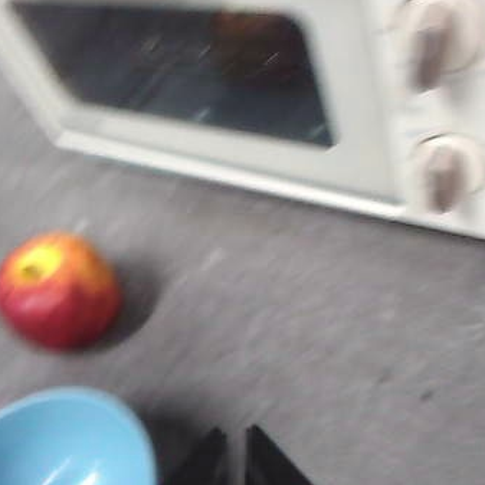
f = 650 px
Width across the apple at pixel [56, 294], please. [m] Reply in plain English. 0.07m wide.
